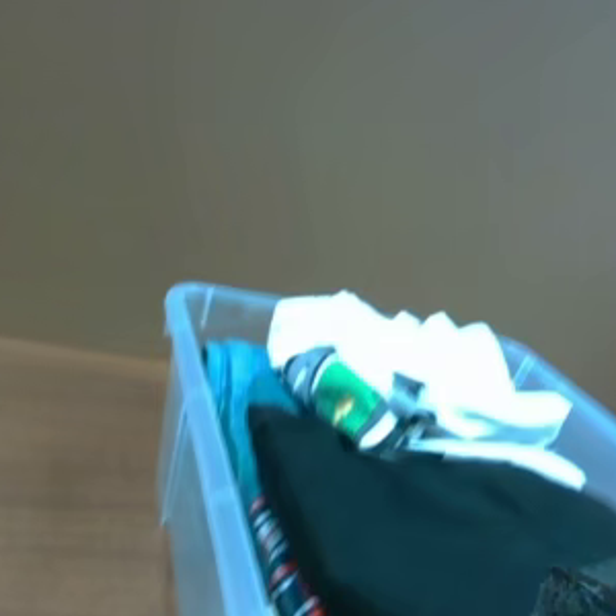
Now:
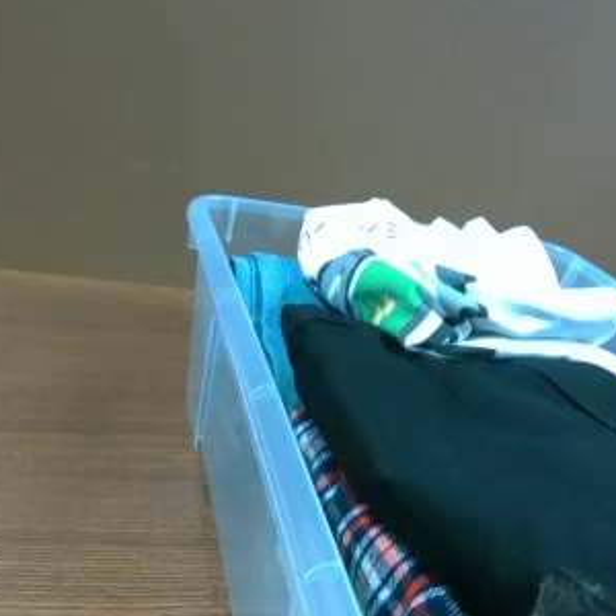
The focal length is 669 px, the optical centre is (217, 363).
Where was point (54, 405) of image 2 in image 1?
[27, 479]
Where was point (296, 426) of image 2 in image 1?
[256, 518]
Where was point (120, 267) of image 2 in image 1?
[98, 340]
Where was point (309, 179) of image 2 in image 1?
[283, 266]
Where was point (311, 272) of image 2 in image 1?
[278, 363]
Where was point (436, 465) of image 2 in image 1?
[382, 567]
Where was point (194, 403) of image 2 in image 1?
[162, 481]
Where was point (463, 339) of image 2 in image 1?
[413, 443]
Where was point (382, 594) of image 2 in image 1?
out of view
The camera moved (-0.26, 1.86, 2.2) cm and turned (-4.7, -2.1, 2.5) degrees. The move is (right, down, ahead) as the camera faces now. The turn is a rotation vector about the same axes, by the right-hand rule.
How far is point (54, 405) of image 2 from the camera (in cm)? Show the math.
Match in image 1: (27, 479)
Lens distortion: small
With the camera's turn undone = (27, 479) rotated by (4.7, 2.1, -2.5) degrees = (59, 430)
Parallax in y = 430 − 405 = 25 px
Pixels from centre = 430 − 363 = 67 px
Depth = (focal length × move down − pixels from centre × move ahead) ÷ parallax = (669 × 1.86 − 67 × 2.2) ÷ 25 = (1244.34 − 147.4) ÷ 25 = 1096.94 ÷ 25 = 43.9 cm
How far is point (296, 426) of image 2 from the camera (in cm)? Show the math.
Match in image 1: (256, 518)
Lens distortion: small
With the camera's turn undone = (256, 518) rotated by (4.7, 2.1, -2.5) degrees = (285, 459)
Parallax in y = 459 − 426 = 33 px
Pixels from centre = 459 − 363 = 96 px
Depth = (focal length × move down − pixels from centre × move ahead) ÷ parallax = (669 × 1.86 − 96 × 2.2) ÷ 33 = (1244.34 − 211.2) ÷ 33 = 1033.14 ÷ 33 = 31.3 cm
